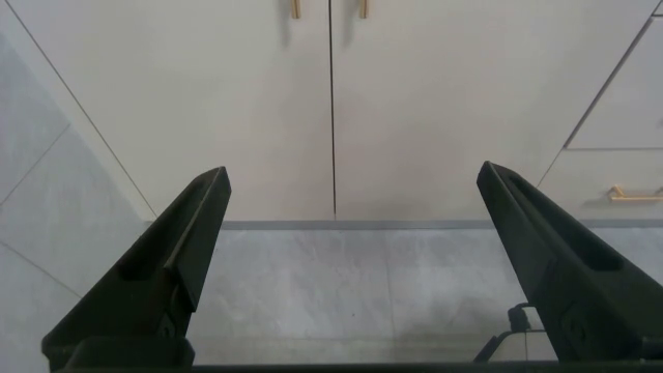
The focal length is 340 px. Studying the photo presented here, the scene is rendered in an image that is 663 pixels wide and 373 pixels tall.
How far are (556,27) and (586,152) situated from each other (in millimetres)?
278

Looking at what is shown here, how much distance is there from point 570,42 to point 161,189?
713 millimetres

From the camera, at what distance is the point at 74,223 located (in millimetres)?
538

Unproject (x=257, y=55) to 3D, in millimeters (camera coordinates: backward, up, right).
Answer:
(-455, 183, -99)

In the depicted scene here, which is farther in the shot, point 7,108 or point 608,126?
point 608,126

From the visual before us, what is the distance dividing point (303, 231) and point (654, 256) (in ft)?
2.860

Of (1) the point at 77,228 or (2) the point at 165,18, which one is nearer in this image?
(2) the point at 165,18

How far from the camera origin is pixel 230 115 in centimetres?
52.9

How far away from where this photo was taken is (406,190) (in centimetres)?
67.5

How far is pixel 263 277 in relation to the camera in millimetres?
758

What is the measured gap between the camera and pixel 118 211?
643mm

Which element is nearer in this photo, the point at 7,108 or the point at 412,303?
the point at 7,108

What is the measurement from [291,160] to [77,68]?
337 millimetres

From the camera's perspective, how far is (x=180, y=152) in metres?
0.583

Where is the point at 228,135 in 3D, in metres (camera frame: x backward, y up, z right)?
(-0.557, 0.091, -0.169)

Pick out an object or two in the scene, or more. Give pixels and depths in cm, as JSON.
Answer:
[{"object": "grey floor", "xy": [342, 280], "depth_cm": 75.6}]

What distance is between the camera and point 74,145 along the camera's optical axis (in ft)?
1.761

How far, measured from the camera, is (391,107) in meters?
0.523
